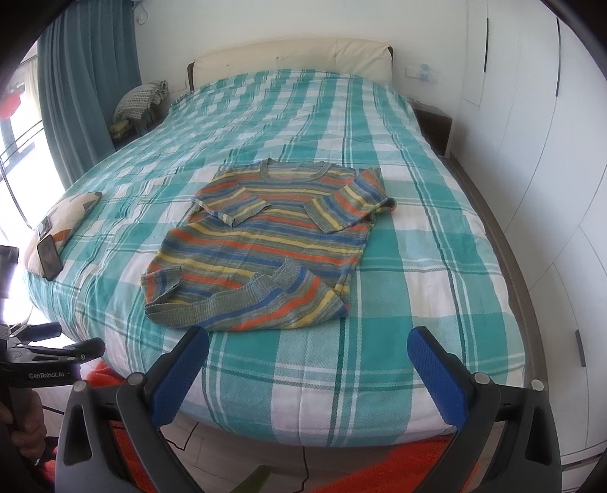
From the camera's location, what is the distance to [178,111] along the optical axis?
1.456 m

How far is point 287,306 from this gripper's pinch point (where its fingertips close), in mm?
175

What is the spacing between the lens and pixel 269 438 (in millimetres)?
248

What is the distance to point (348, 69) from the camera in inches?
48.51

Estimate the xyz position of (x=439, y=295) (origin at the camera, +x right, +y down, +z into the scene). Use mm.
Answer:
(197, 51, 307)

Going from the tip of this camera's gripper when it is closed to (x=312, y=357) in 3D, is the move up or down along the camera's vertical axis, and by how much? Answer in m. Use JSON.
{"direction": "down", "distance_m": 0.081}

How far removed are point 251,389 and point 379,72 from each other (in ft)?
6.141

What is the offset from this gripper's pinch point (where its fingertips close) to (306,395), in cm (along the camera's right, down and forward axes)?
(-0.1, 12.5, 12.0)

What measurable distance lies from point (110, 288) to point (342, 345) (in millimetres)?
443

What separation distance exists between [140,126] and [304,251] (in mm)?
2484

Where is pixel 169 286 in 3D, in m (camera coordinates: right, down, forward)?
(-0.219, 0.041, 0.327)

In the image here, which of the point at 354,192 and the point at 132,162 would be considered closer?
the point at 354,192

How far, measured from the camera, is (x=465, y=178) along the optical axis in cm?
137.4

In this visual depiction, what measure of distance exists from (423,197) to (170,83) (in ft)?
8.497

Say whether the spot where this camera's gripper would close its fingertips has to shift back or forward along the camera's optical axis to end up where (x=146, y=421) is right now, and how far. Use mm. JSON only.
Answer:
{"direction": "back", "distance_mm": 85}

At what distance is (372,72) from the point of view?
1222 millimetres

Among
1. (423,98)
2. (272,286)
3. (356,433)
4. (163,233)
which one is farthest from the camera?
(423,98)

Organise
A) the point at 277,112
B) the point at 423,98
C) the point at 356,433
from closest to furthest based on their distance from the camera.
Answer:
the point at 356,433 → the point at 277,112 → the point at 423,98

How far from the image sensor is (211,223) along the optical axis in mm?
429

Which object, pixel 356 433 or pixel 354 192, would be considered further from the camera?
pixel 354 192

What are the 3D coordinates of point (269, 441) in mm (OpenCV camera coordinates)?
(-51, 250, 251)

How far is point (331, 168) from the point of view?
539mm

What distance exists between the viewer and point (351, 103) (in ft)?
3.566

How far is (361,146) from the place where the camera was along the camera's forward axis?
62.6 cm

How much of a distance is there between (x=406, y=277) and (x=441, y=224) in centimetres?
15.9

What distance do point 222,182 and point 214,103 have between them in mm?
1253

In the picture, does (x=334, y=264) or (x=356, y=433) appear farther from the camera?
(x=334, y=264)
